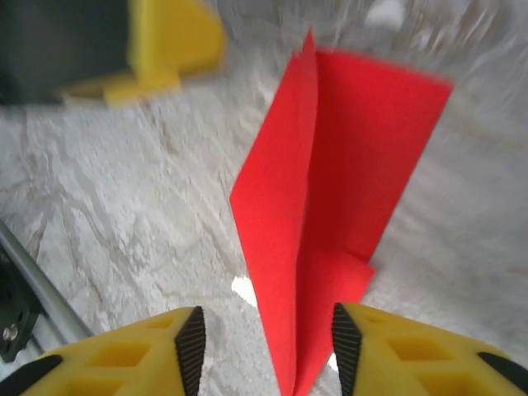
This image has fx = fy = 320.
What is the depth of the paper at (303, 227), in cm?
18.0
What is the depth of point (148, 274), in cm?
24.1
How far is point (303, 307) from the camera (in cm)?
17.6
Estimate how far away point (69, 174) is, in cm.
31.2
